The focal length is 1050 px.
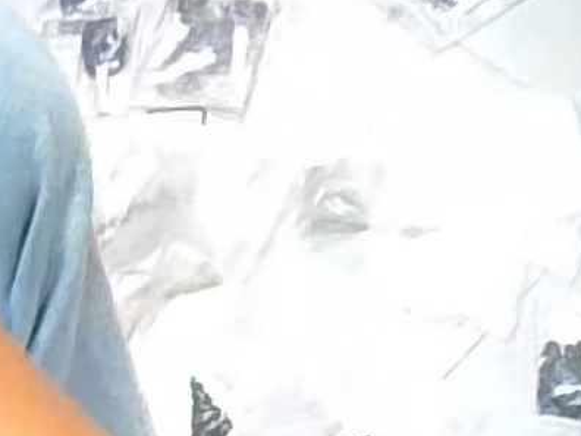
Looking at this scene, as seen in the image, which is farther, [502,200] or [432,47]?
[432,47]

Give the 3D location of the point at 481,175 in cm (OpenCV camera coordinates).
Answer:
(14.1, -3.1, 76.5)

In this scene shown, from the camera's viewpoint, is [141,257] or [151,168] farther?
[151,168]

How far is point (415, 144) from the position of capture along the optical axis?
0.785 metres

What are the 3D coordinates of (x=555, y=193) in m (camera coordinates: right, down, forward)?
(0.192, -0.018, 0.749)

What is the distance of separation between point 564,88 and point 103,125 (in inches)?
14.02

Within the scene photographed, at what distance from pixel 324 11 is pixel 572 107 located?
0.730 feet

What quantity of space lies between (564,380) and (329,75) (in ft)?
1.011

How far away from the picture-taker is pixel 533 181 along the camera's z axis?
0.757 m

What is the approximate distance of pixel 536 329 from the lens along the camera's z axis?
2.266 feet

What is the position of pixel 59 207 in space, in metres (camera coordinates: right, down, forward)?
(-0.066, -0.003, 0.304)

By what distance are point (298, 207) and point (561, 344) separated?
20.4 cm

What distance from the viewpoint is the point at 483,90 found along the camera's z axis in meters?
0.803

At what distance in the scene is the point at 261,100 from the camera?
82.0 cm

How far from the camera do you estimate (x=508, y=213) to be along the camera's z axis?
748 millimetres

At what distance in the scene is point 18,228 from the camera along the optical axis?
291 millimetres

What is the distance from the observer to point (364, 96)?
0.812m

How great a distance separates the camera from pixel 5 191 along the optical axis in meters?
0.285

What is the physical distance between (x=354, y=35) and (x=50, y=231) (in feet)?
1.901

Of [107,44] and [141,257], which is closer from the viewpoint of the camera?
[141,257]
